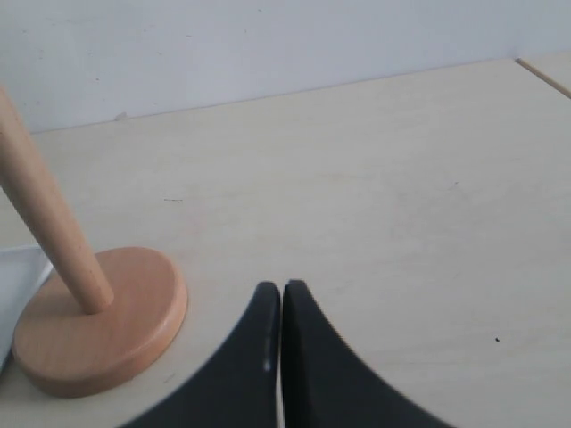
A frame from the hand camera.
From the viewpoint of this shot, is point (194, 93) under 100 centimetres away? Yes or no? Answer: Yes.
In this image, which is closer: point (548, 197) or point (70, 234)? Use a full sentence. Answer: Of point (70, 234) and point (548, 197), the one nearer the lens is point (70, 234).
quick check: point (538, 135) or point (376, 73) closer to cam? Use a full sentence. Answer: Between point (538, 135) and point (376, 73), the one closer to the camera is point (538, 135).
Quick one: depth of point (212, 151) (cm)? A rough figure will do. Use a full sentence. Answer: The camera depth at point (212, 151) is 56 centimetres.
Estimate the distance from the camera to point (384, 231). (in cm) A rough figure will do. Use a full sentence. Answer: In camera coordinates, point (384, 231) has a depth of 38 centimetres.
Point (384, 231) from point (212, 151), distance (cm)? A rough figure will do. Use a full sentence. Answer: The segment joining point (384, 231) and point (212, 151) has a length of 26 centimetres.
